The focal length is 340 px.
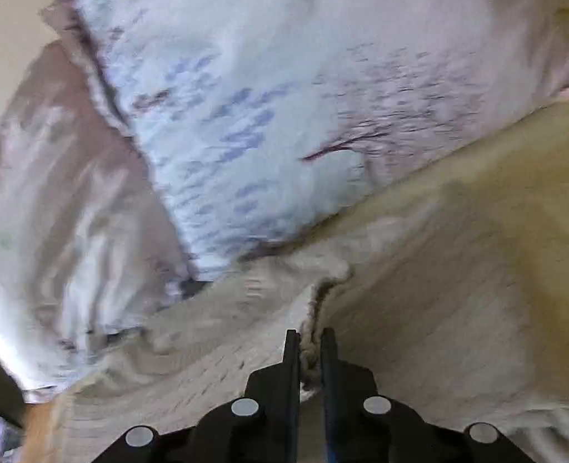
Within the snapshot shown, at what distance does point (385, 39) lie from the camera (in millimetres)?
194

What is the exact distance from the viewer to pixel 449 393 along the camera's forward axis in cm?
11.7

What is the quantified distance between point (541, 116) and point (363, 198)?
0.17 m

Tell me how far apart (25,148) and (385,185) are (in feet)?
1.23

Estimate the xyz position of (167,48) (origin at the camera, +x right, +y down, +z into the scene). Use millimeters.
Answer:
(-101, -155, 248)

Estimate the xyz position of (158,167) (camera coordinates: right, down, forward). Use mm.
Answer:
(-114, -58, 290)

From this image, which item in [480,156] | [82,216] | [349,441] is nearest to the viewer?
[349,441]

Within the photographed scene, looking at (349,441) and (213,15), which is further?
(213,15)

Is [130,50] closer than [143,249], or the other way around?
[130,50]

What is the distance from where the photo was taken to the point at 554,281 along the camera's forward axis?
0.13 m

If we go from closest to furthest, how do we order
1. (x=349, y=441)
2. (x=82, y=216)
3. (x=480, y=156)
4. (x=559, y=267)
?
(x=349, y=441), (x=559, y=267), (x=480, y=156), (x=82, y=216)

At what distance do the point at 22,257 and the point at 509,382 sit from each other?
1.496ft

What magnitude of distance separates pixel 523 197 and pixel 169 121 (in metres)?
0.27

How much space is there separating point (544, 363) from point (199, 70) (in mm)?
281

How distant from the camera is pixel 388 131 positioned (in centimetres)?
21.9

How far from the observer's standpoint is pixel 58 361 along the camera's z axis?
38.1cm

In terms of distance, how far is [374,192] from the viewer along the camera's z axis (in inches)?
10.03

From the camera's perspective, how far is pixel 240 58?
0.23 meters

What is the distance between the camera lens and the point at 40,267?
0.33 meters

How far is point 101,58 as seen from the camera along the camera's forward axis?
0.29m

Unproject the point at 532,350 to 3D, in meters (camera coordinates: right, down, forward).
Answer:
(0.096, 0.045, 0.101)

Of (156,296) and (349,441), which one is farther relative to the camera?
(156,296)

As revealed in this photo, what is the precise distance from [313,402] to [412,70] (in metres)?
0.21
